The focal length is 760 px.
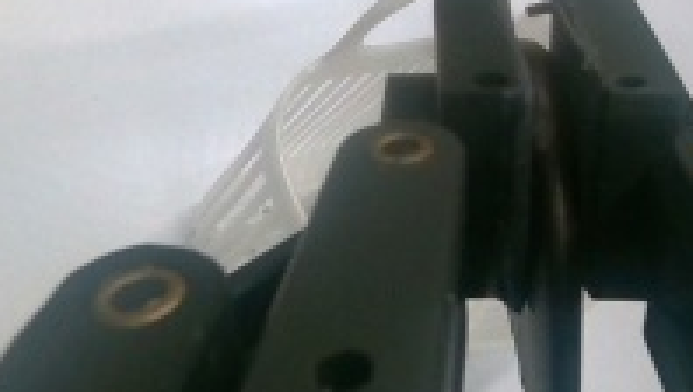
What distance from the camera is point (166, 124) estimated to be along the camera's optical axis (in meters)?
0.285

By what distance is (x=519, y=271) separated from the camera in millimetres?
95

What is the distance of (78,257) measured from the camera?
256 millimetres

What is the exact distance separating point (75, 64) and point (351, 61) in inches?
4.55

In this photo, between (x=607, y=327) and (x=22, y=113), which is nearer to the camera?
(x=22, y=113)

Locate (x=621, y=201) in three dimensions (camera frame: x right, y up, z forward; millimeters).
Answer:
(32, -1, 85)

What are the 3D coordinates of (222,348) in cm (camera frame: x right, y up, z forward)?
(-1.0, -1.2, 6.6)

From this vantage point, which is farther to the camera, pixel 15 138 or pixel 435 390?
pixel 15 138

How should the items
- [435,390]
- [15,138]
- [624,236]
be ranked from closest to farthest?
[435,390] < [624,236] < [15,138]

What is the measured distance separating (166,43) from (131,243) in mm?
78

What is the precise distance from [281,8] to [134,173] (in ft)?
0.326

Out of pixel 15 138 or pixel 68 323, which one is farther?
pixel 15 138

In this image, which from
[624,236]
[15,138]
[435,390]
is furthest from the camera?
[15,138]

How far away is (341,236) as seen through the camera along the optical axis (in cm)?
7.0

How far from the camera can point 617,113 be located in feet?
0.266

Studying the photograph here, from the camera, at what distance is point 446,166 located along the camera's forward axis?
7.8cm

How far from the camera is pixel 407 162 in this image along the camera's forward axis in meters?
0.079

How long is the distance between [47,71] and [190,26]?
0.183 ft

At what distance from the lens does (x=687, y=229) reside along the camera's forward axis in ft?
0.239

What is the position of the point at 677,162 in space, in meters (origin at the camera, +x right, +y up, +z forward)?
(0.034, 0.003, 0.074)

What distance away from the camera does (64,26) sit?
28.2 centimetres
